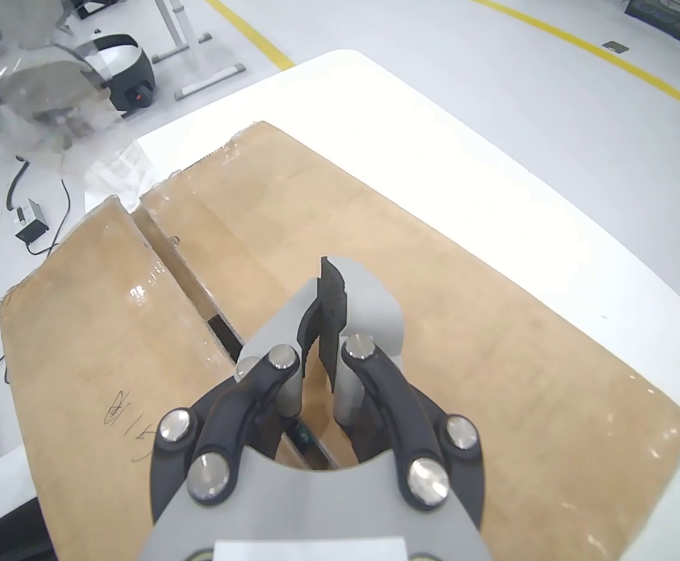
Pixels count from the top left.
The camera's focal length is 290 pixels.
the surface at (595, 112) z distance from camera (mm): 1297
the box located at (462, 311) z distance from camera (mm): 137
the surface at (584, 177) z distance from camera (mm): 1137
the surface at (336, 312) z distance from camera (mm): 103
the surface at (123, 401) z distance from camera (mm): 133
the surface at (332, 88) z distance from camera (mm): 526
